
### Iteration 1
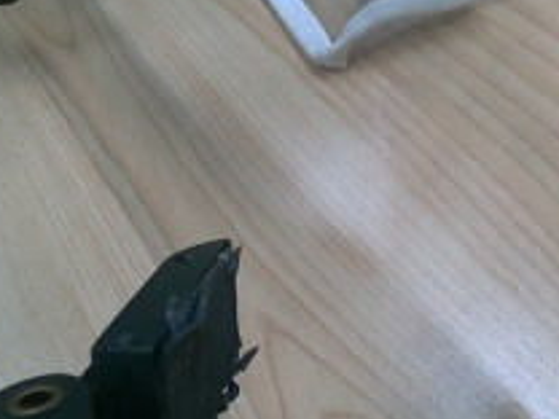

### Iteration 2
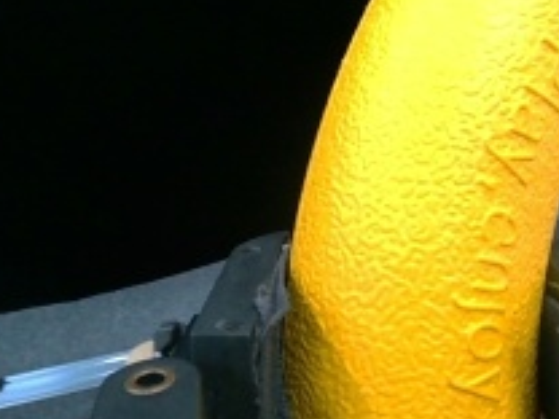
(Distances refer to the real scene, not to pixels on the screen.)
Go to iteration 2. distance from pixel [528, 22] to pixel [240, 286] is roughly 0.052 m
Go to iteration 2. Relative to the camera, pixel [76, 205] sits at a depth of 1.307 m.
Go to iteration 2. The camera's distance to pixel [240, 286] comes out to 0.085 m.
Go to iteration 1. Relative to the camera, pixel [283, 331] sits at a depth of 0.155 m.
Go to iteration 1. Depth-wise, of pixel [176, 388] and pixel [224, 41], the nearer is pixel [176, 388].
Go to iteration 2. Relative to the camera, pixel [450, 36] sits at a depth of 0.073 m.
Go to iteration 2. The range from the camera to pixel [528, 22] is 0.071 m.
